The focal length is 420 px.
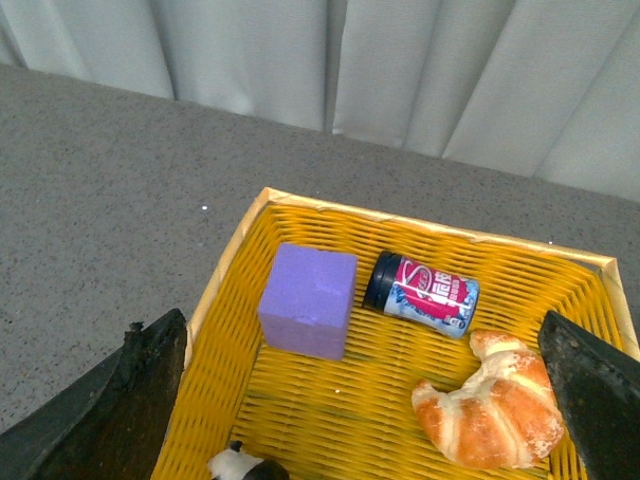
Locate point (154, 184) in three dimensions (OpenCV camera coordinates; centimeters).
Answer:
(-16.6, -5.6, 42.5)

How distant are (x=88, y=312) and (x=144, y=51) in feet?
0.956

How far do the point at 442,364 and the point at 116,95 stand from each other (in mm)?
470

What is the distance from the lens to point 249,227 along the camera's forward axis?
323 millimetres

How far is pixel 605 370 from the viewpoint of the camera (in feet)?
0.257

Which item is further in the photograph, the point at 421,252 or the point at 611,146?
the point at 611,146

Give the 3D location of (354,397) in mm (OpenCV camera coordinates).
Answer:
(25, 115, 305)

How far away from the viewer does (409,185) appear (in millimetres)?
446

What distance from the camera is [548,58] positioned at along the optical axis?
0.349 meters

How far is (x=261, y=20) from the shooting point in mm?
395

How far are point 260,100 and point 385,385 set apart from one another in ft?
1.089

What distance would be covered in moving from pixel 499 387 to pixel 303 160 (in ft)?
0.967

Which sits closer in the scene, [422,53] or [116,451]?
[116,451]

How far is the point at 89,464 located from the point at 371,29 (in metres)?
0.373

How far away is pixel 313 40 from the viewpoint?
0.397m

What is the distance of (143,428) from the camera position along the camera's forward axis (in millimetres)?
79

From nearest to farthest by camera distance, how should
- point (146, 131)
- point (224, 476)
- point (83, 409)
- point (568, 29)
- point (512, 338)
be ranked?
point (83, 409)
point (224, 476)
point (512, 338)
point (568, 29)
point (146, 131)

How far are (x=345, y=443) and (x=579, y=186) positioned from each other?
1.238ft

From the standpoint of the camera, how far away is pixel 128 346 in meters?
0.082

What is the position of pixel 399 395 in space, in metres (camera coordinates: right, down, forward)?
(0.058, 0.114, 0.307)

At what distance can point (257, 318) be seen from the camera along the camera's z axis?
0.320 meters

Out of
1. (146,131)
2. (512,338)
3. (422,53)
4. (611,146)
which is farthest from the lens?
(146,131)

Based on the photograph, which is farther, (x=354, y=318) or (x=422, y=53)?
(x=422, y=53)
